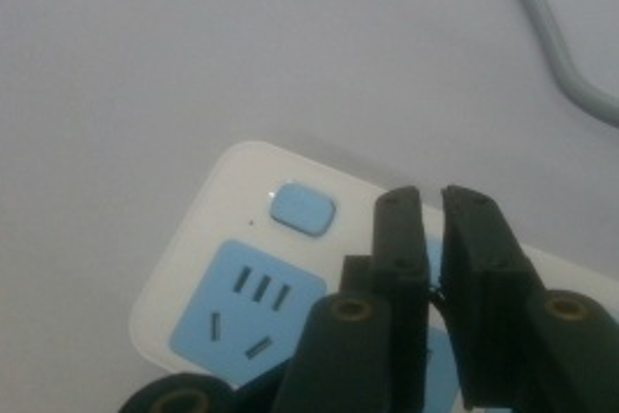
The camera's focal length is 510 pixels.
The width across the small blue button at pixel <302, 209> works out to 1.3 centimeters.
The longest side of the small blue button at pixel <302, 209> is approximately 1.9 centimeters.
